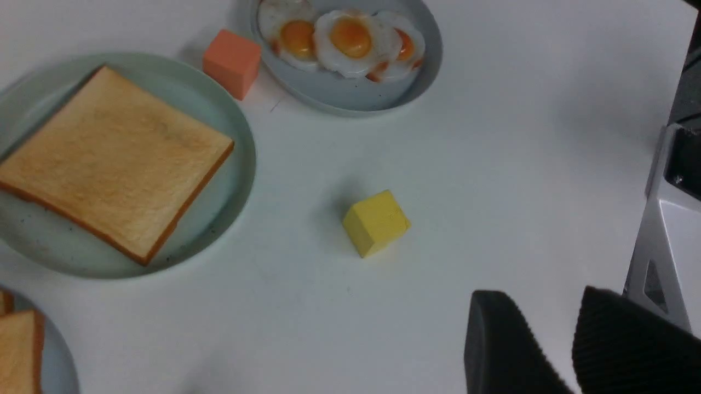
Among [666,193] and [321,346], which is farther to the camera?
[666,193]

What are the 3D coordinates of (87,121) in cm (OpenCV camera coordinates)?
(-19.4, -6.0, 36.3)

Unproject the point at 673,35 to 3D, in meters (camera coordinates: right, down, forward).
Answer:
(0.411, -0.215, 0.635)

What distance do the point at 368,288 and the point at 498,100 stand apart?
25.3cm

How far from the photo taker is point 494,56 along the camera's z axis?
53.8 centimetres

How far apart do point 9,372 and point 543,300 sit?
37.7cm

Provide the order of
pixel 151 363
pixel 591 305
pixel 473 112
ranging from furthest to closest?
pixel 473 112 > pixel 151 363 > pixel 591 305

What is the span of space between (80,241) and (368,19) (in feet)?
1.06

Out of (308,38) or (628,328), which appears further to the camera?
(308,38)

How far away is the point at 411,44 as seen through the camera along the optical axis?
19.41 inches

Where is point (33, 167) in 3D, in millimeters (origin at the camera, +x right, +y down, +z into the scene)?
(-221, -25, 343)

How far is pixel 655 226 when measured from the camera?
0.49 m

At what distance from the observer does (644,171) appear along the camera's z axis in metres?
0.51

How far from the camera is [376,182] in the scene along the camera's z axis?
17.01 inches

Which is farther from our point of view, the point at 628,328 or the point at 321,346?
the point at 321,346

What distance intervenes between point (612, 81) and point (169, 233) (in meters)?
0.50

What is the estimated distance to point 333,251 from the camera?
0.40 meters

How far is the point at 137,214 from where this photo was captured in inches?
13.70

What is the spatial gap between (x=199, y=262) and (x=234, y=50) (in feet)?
0.58

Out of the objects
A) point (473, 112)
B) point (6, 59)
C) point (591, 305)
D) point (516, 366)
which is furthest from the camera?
point (473, 112)

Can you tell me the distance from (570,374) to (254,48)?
1.215 feet

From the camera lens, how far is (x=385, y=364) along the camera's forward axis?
0.36 meters

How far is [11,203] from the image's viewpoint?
0.35 m
